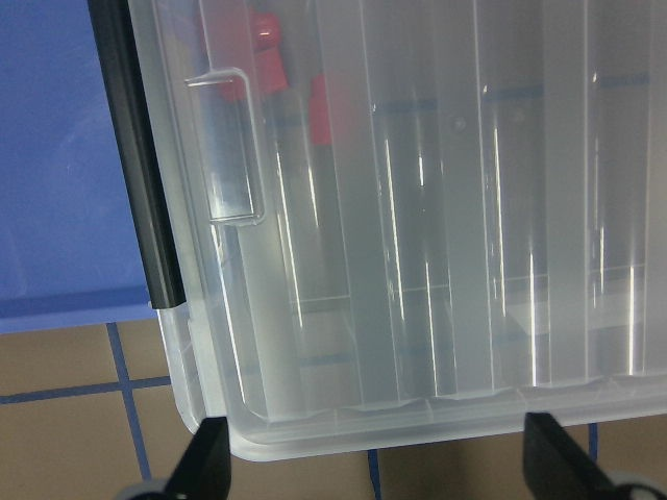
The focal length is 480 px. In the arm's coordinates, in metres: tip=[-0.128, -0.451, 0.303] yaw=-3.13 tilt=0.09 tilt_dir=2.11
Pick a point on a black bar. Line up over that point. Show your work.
Black bar: at (158, 276)
Going straight down, the gripper lands at: (336, 251)
Error right in the picture ≈ -0.108 m
Error up in the picture ≈ 0.023 m, after correcting for the viewing angle (in raw pixels, the point is below the landing spot)
Picture right, in the arm's axes = (cos(yaw), sin(yaw)) = (cos(-3.13), sin(-3.13)) = (-1.000, -0.012)
Picture up, in the arm's axes = (-sin(yaw), cos(yaw)) = (0.012, -1.000)
Move = error right × picture right + error up × picture up = -0.108 × (-1.000, -0.012) + 0.023 × (0.012, -1.000) = (0.108, -0.022) m
Goal = tip + move = (-0.128, -0.451) + (0.108, -0.022) = (-0.020, -0.473) m
Length of the move = √(0.108² + (-0.022)²) = 0.110 m
Lined up before the move (within 0.02 m)? 0.110 ≥ 0.02, so no
